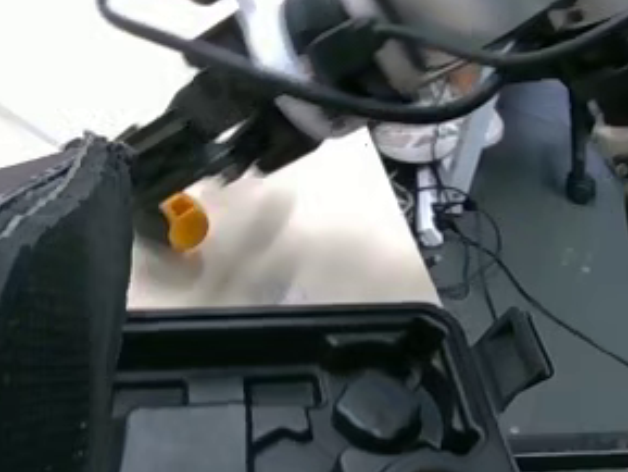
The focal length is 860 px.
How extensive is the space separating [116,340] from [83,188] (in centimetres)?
1.9

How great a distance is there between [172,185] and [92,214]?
265 millimetres

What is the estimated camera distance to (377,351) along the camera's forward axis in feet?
1.023

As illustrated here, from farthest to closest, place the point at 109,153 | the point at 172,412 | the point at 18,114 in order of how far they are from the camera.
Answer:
the point at 18,114 → the point at 172,412 → the point at 109,153

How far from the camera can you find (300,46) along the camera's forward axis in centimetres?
29.8

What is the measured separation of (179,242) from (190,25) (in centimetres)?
10.0

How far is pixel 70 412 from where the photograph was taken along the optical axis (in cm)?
7.6

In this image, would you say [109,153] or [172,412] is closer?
[109,153]

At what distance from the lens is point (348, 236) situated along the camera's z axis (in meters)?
0.410

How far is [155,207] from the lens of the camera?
0.364 meters

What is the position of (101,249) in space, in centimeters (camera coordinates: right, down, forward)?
(-2.1, 0.1, 8.5)

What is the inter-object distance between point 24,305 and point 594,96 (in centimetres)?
27.8

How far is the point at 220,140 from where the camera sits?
1.092 feet

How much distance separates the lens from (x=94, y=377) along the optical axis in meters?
0.082

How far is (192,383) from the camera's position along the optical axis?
30.0 cm

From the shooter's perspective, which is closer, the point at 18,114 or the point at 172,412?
the point at 172,412

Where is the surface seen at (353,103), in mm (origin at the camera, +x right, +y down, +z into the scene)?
(14, -46, 297)

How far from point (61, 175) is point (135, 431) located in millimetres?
213

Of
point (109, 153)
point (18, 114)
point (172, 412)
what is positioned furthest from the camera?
point (18, 114)

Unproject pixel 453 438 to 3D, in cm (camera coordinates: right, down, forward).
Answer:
(4.9, 7.0, 29.4)

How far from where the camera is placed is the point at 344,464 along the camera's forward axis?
0.920 ft
